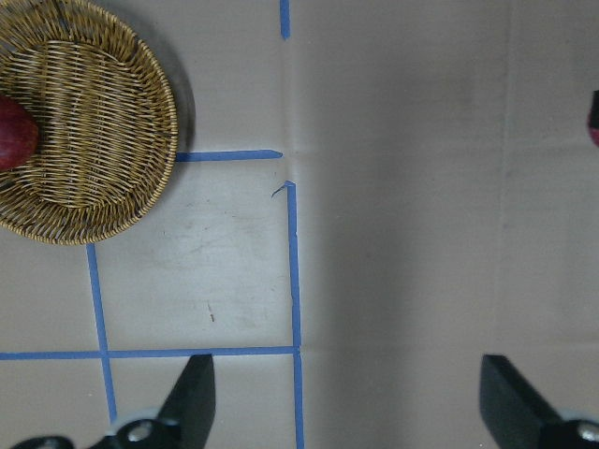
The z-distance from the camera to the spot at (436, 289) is 0.521 m.
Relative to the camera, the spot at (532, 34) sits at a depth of 0.455 m.
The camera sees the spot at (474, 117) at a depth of 0.475 m.
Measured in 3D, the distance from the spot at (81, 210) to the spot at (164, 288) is 0.129 m.
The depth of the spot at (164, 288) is 0.524 m.
